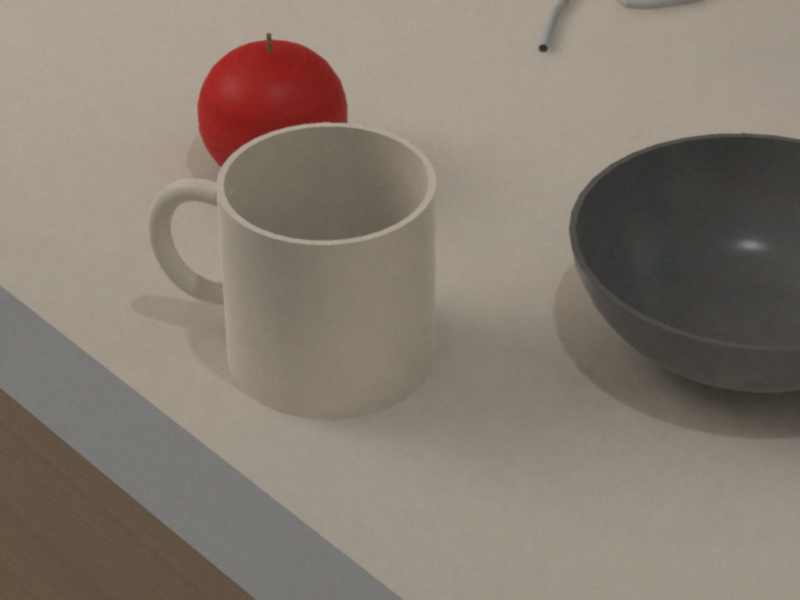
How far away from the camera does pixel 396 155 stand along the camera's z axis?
0.962 m

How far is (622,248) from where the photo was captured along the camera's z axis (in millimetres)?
1012

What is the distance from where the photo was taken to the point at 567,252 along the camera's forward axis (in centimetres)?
104.7

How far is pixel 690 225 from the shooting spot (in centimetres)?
103.1

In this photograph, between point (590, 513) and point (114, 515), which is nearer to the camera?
point (114, 515)

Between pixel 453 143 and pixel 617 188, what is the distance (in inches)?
5.29

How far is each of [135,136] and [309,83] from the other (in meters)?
0.118

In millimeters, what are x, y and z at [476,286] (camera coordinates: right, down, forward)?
(35, -6, 1026)

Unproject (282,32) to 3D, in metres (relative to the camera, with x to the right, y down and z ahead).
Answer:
(-0.063, -0.144, 1.212)

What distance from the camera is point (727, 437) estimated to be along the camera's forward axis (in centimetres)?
94.0

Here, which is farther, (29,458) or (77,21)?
(77,21)

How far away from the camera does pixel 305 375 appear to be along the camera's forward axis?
0.938 m

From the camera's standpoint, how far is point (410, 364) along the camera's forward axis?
953mm

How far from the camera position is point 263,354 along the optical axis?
37.04 inches

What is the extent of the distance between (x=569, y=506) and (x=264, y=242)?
16.2 centimetres

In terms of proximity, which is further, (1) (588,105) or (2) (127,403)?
(1) (588,105)

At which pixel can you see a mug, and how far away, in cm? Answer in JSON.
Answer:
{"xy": [318, 295], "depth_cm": 91.2}

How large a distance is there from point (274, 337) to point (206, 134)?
17.1 cm
